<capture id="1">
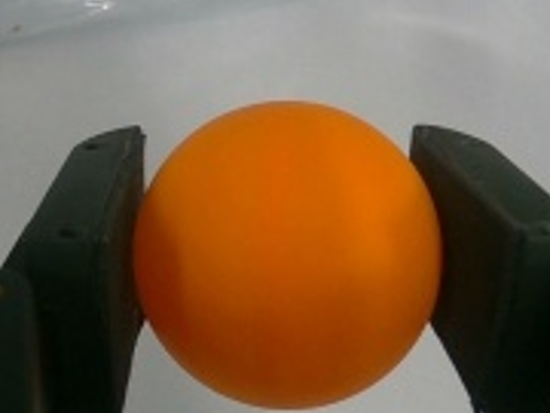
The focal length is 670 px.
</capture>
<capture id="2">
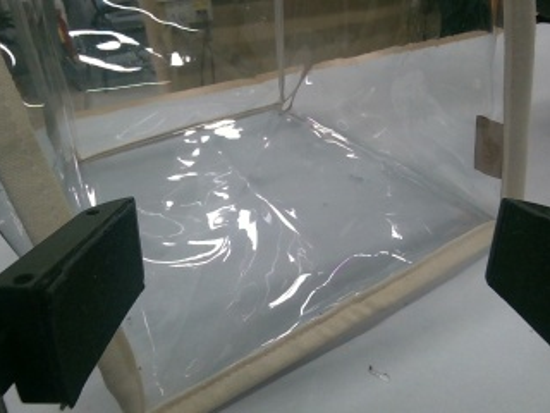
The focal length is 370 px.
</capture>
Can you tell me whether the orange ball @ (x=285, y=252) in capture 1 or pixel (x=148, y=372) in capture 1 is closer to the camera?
That would be the orange ball @ (x=285, y=252) in capture 1.
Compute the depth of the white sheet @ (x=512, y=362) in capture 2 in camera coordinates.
14.1 centimetres, roughly.
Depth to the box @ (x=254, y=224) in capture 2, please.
That's 22.5 centimetres.
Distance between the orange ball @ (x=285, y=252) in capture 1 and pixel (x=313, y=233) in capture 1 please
That's roughly 0.4 centimetres.
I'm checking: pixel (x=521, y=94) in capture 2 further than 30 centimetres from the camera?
no
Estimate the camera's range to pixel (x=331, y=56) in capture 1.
Around 26.7 centimetres.
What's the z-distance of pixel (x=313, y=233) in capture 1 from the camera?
Close to 8.4 centimetres.
